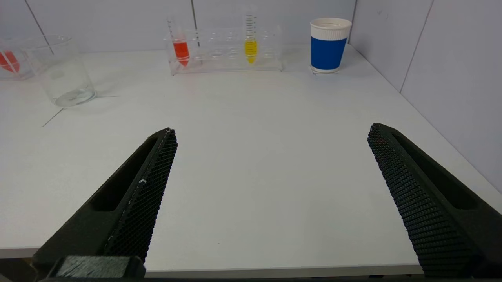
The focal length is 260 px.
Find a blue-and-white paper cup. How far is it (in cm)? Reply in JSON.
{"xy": [330, 28], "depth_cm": 45.7}
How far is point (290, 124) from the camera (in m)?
0.381
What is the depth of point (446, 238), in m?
0.073
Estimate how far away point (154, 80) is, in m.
0.522
